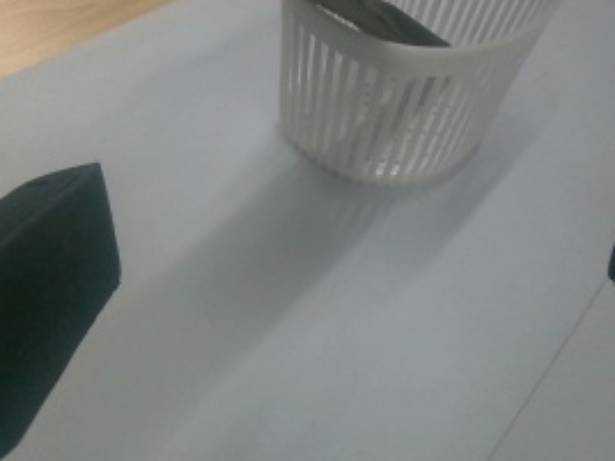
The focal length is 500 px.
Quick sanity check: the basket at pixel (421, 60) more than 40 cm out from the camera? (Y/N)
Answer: N
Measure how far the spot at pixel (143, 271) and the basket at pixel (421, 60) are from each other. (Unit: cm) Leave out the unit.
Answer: 14.4
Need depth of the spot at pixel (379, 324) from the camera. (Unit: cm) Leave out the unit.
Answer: 21.8
